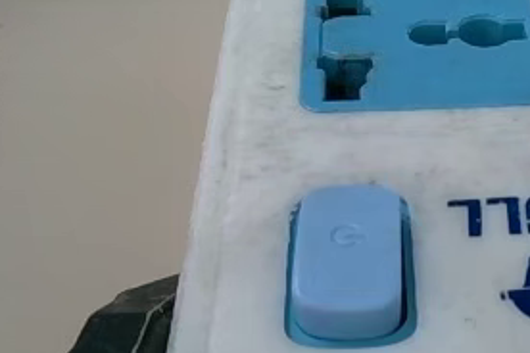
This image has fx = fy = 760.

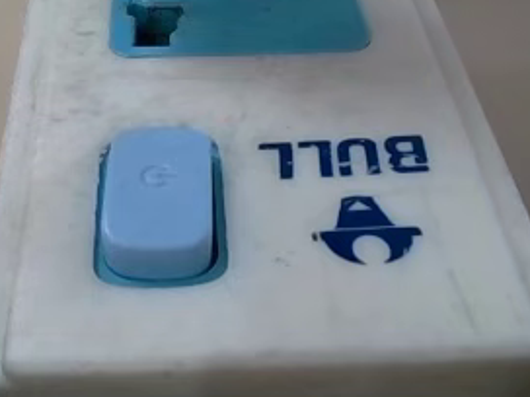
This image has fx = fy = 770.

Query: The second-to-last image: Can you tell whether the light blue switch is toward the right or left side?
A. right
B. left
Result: A
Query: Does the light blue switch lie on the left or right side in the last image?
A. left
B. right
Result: A
